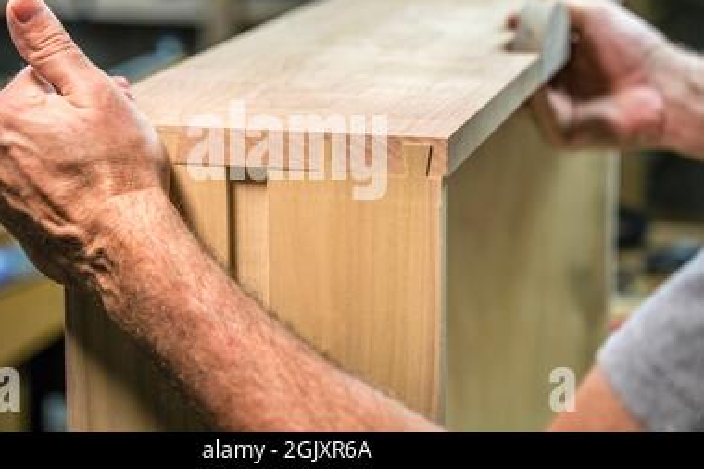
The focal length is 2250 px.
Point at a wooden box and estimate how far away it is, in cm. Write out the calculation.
Pixel: (389, 234)
Edges: (71, 297), (616, 167)
Apparent size = √((616 - 71)² + (297 - 167)²) = 560 px
Actual size ≈ 36.7 cm
Depth = focal length × actual size / apparent size = 2250 × 36.7 / 560 = 147.5 cm
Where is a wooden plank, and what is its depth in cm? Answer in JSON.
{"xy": [369, 63], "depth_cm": 158.1}
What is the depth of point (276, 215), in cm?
139.7
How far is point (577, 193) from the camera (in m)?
1.994
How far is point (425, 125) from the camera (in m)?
1.374
